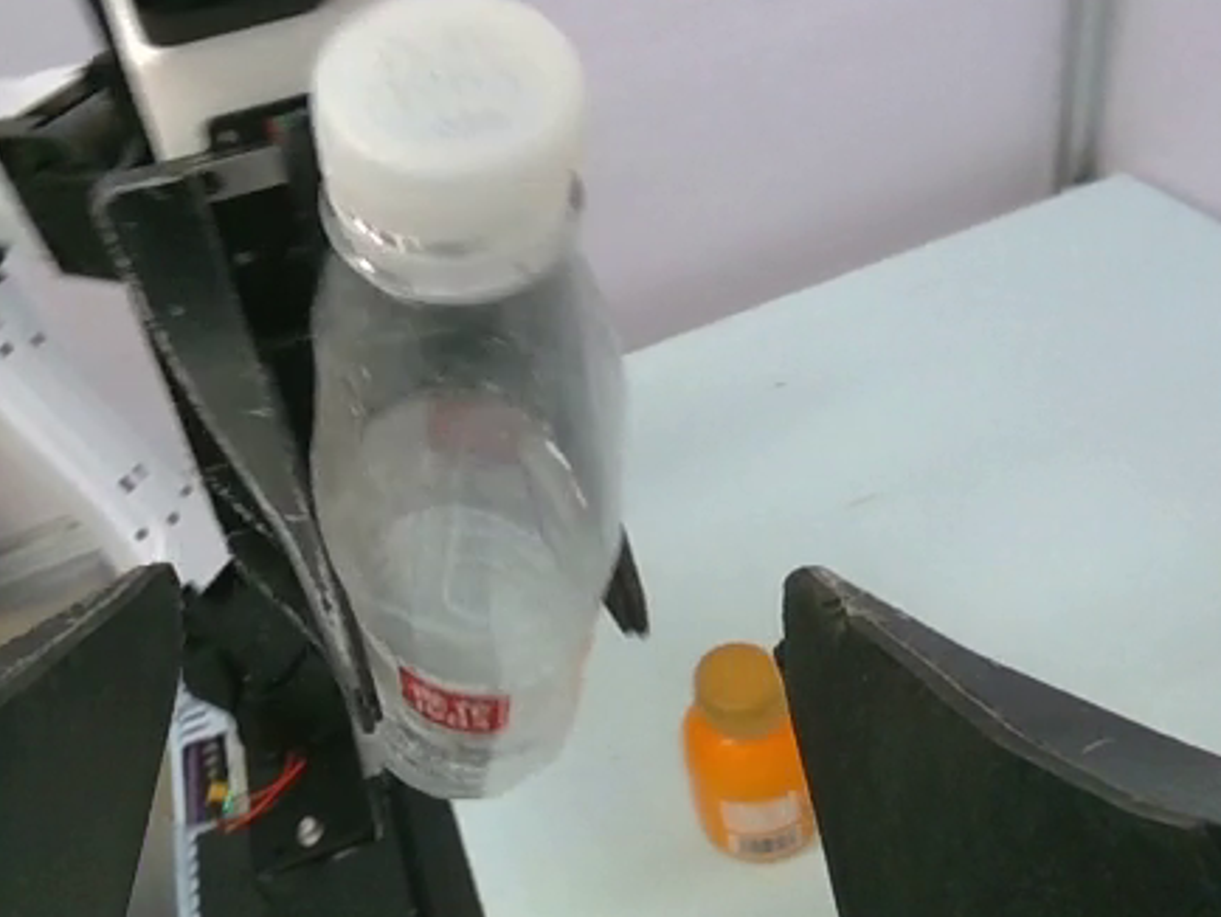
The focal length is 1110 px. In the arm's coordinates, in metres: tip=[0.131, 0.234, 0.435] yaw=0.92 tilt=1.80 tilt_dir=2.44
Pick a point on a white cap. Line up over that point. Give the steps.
White cap: at (448, 82)
Spot straight below the gripper: below the image
Error right in the image ≈ 0.009 m
Error up in the image ≈ 0.039 m
Image right, in the arm's axes = (cos(yaw), sin(yaw)) = (cos(0.92), sin(0.92)) = (0.606, 0.796)
Image up, in the arm's axes = (-sin(yaw), cos(yaw)) = (-0.796, 0.606)
Move = error right · image right + error up · image up = 0.009 · (0.606, 0.796) + 0.039 · (-0.796, 0.606) = (-0.026, 0.031) m
Goal = tip + move = (0.131, 0.234) + (-0.026, 0.031) = (0.105, 0.265) m
Distance to move = √((-0.026)² + 0.031²) = 0.040 m
Lined up before moving (within 0.02 m)? 0.040 ≥ 0.02, so no
